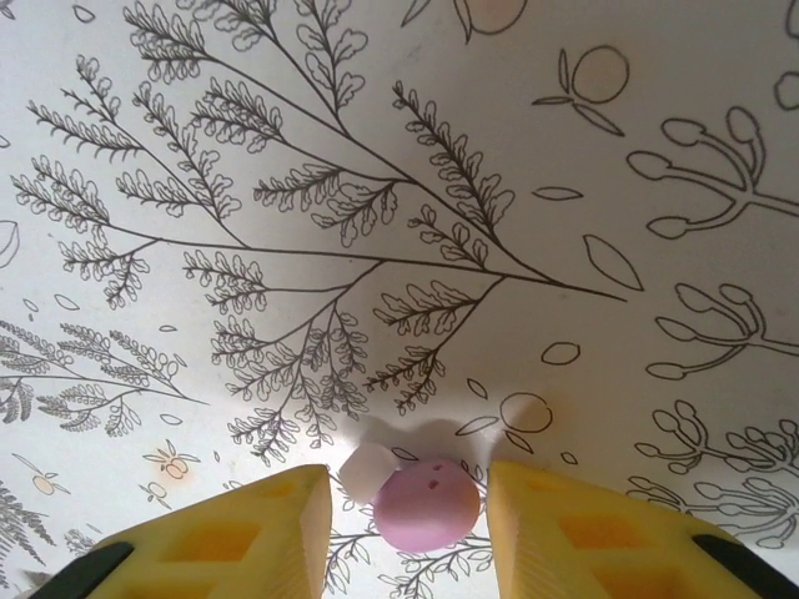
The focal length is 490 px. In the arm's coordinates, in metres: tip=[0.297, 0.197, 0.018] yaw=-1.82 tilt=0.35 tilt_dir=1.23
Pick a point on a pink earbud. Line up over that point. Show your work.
Pink earbud: at (428, 507)
Where the gripper would land: (409, 484)
Gap right in the image: about 0.004 m
Gap up in the image: about -0.003 m
Image right, in the arm's axes = (cos(yaw), sin(yaw)) = (cos(-1.82), sin(-1.82)) = (-0.247, -0.969)
Image up, in the arm's axes = (-sin(yaw), cos(yaw)) = (0.969, -0.247)
Move = gap right * image right + gap up * image up = 0.004 * (-0.247, -0.969) + (-0.003) * (0.969, -0.247) = (-0.004, -0.003) m
New position = tip + move = (0.297, 0.197) + (-0.004, -0.003) = (0.293, 0.194) m
Length of the move = sqrt((-0.004)^2 + (-0.003)^2) = 0.005 m
Already lined up (within 0.02 m)? 0.005 < 0.02, so yes
